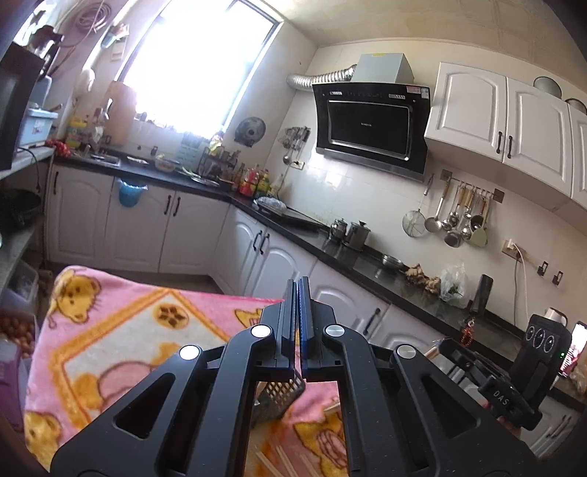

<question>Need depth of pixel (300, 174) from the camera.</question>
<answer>Pixel (300, 174) sits about 75.3 inches away.</answer>
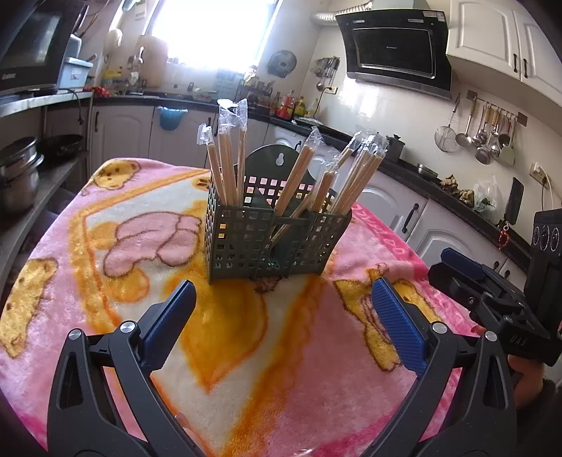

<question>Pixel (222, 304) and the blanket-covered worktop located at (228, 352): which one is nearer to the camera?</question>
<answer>The blanket-covered worktop located at (228, 352) is closer to the camera.</answer>
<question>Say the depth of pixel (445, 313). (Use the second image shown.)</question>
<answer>Depth: 12.1 inches.</answer>
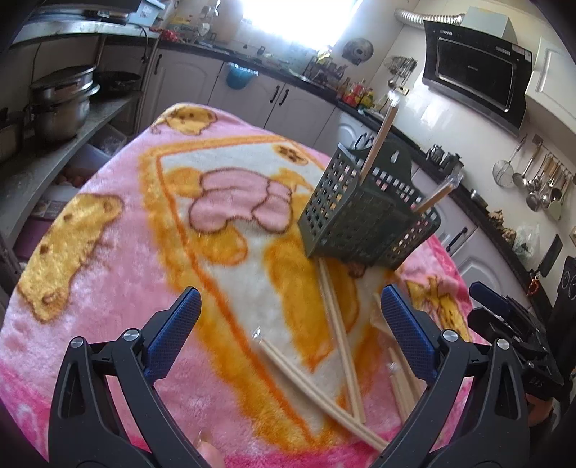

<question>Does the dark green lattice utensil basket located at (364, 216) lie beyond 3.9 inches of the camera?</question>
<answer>Yes</answer>
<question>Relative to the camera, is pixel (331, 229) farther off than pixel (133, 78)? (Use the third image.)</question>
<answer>No</answer>
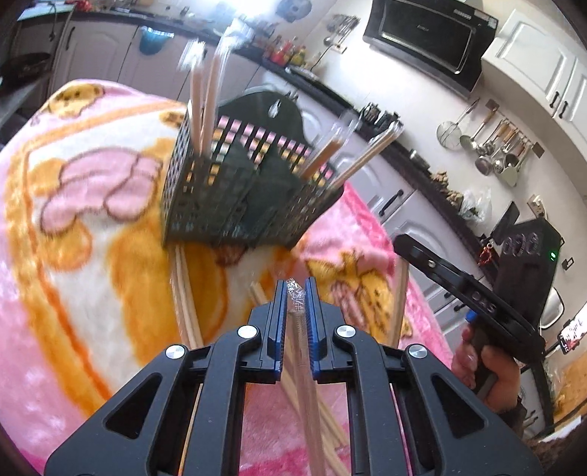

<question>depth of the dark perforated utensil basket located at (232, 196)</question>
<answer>Somewhere near 7.8 inches.</answer>
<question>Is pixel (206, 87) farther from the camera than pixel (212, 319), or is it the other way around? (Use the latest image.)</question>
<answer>Farther: pixel (212, 319)</answer>
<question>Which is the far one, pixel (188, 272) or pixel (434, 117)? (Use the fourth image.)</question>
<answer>That's pixel (434, 117).</answer>
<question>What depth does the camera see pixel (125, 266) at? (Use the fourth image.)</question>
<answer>The camera is 6.5 inches from pixel (125, 266).</answer>
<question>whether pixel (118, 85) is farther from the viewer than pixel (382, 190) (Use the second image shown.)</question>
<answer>Yes</answer>
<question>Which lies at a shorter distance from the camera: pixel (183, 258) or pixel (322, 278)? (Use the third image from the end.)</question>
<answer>That would be pixel (183, 258).</answer>
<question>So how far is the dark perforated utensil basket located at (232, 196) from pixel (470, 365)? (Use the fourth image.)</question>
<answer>That's roughly 10.2 inches.</answer>
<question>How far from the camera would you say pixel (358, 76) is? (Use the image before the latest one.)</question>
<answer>It's roughly 65.7 inches from the lens.</answer>
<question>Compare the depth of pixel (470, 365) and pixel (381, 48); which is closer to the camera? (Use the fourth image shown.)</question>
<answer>Going with pixel (470, 365).</answer>
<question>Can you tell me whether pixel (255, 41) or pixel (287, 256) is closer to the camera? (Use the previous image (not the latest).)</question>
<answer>The closer one is pixel (287, 256).</answer>
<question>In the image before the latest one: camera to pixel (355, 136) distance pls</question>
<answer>It's about 48.1 inches away.</answer>
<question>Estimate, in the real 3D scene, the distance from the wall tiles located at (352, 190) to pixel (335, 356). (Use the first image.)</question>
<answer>I'd say 62.5 inches.</answer>
